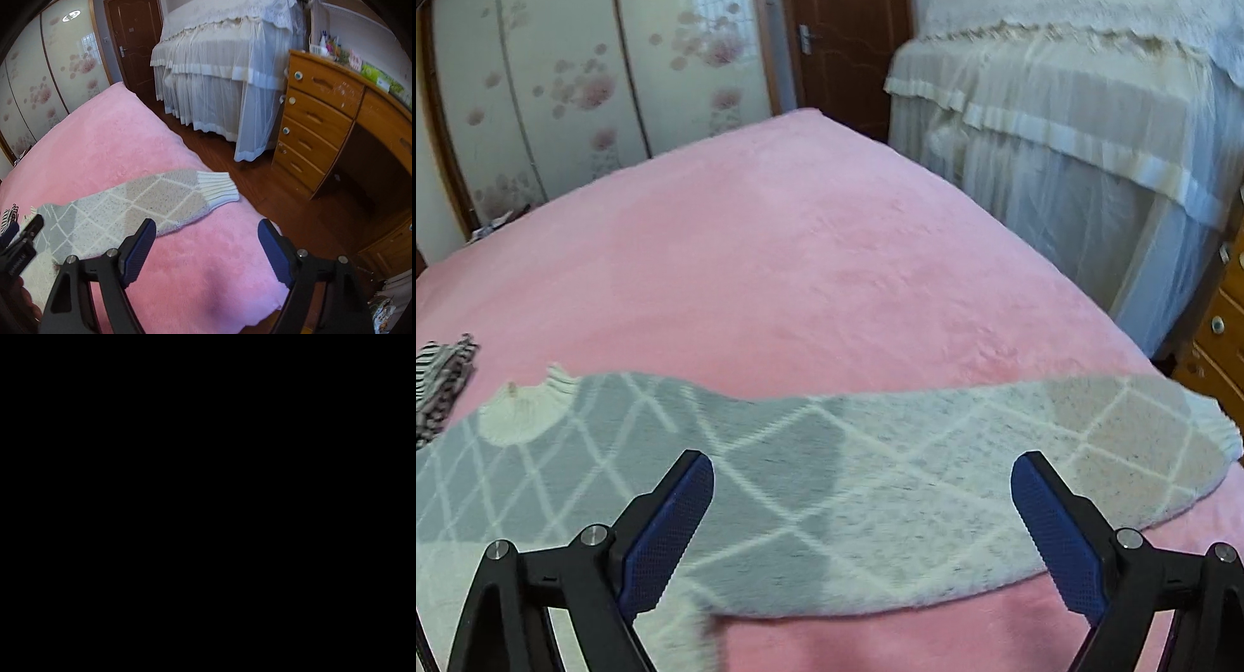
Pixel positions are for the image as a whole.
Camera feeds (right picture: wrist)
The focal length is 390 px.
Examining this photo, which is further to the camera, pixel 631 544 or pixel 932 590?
pixel 932 590

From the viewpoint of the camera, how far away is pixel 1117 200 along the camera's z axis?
673 mm

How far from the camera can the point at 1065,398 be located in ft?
0.799

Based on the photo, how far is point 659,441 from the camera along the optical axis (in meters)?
0.272

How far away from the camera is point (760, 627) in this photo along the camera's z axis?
0.580 ft

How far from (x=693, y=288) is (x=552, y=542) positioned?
31.4cm

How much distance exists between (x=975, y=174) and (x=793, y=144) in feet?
1.972

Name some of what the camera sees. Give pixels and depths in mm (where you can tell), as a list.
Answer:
- folded black-and-white striped garment (425, 390)
- pink bed (766, 274): 433 mm

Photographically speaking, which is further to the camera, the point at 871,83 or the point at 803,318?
the point at 871,83

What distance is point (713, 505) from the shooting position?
231 mm

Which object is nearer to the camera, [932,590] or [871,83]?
[932,590]

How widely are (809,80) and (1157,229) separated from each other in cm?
244.9

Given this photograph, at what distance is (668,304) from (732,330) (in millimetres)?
115

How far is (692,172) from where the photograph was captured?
88.0 centimetres

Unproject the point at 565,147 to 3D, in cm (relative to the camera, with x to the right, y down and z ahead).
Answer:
(-146.9, -103.7, 159.3)

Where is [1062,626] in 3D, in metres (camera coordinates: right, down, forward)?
(0.122, 0.157, 0.138)

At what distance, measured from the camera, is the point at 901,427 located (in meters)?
0.257

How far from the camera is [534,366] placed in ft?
1.278
